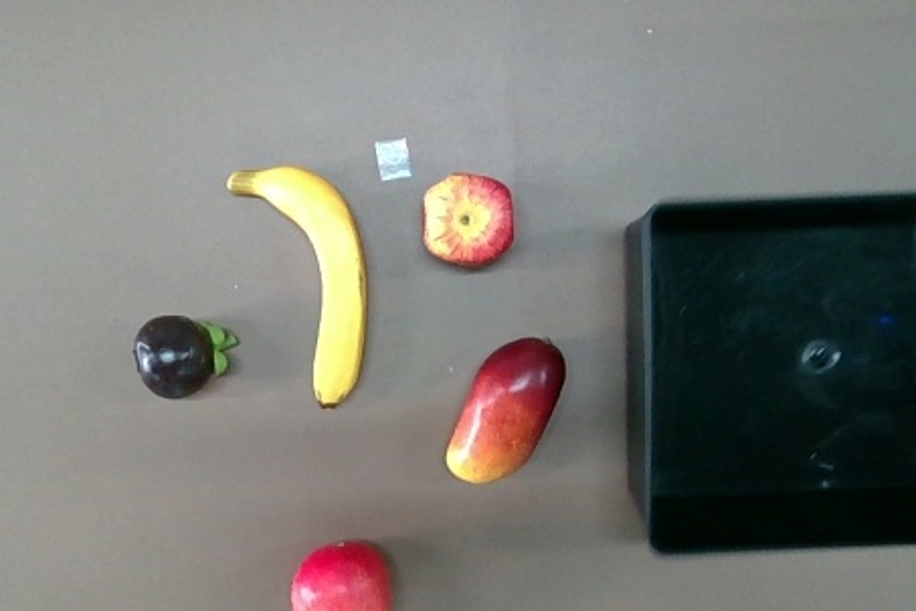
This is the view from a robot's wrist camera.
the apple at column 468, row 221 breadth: 6.3 centimetres
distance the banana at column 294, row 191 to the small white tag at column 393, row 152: 8.2 centimetres
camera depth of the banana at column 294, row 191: 57.6 centimetres
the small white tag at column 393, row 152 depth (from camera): 59.9 centimetres
